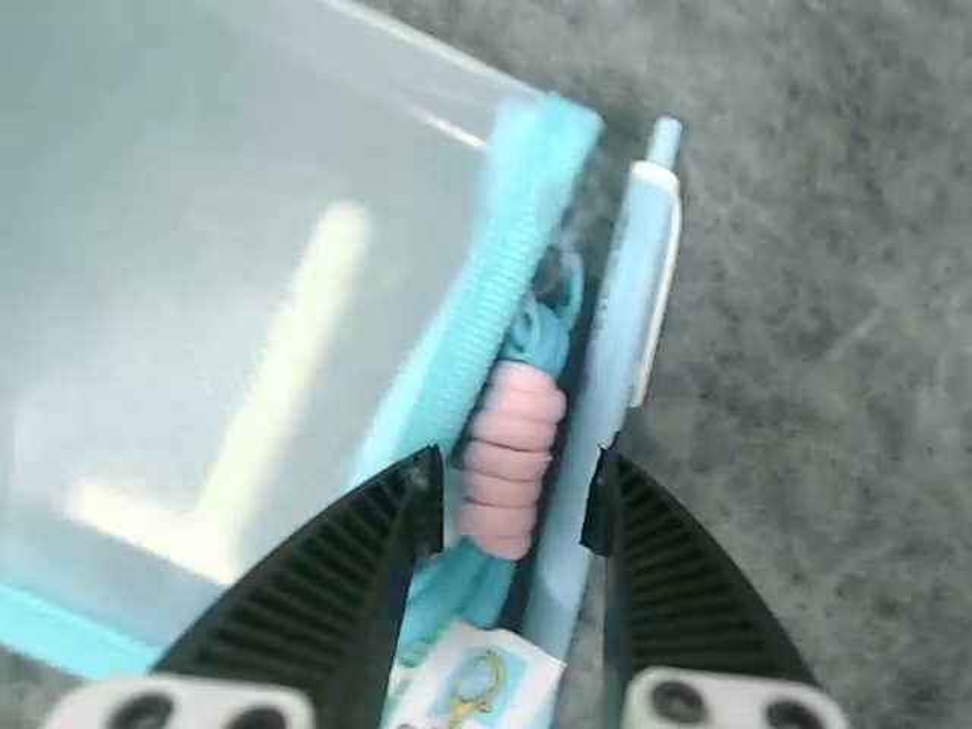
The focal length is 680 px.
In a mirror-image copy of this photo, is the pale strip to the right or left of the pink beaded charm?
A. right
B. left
A
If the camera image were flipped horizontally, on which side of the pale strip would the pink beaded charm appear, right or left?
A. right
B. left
B
